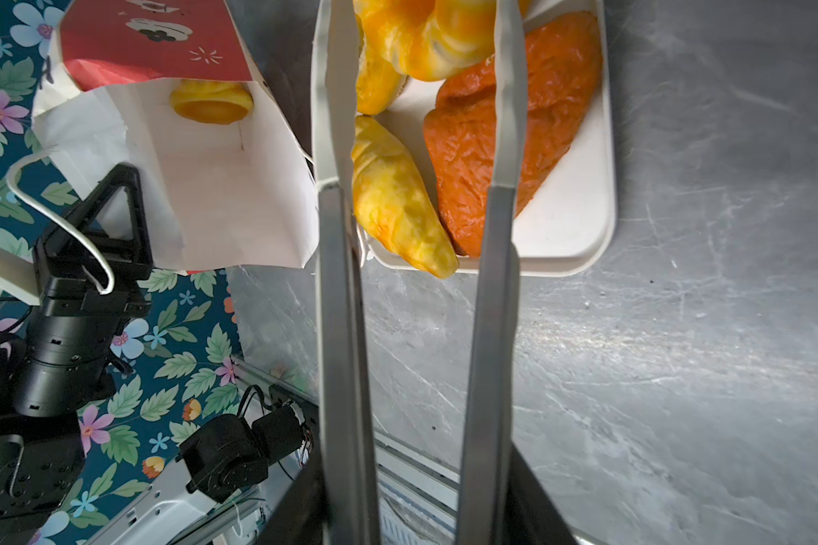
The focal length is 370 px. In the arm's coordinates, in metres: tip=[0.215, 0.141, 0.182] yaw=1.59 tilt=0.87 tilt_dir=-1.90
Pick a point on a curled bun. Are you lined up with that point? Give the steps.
Curled bun: pixel (426, 5)
Going straight down, the gripper lands at: (631, 298)
Error right in the image ≈ -0.083 m
Error up in the image ≈ 0.143 m
Image right, in the arm's axes = (cos(yaw), sin(yaw)) = (cos(1.59), sin(1.59)) = (-0.019, 1.000)
Image up, in the arm's axes = (-sin(yaw), cos(yaw)) = (-1.000, -0.019)
Move = error right * image right + error up * image up = -0.083 * (-0.019, 1.000) + 0.143 * (-1.000, -0.019) = (-0.141, -0.086) m
Target = tip + move = (0.215, 0.141) + (-0.141, -0.086) = (0.074, 0.055) m
Distance to move = sqrt((-0.141)^2 + (-0.086)^2) = 0.165 m
Lined up (within 0.02 m)? 0.165 >= 0.02, so no
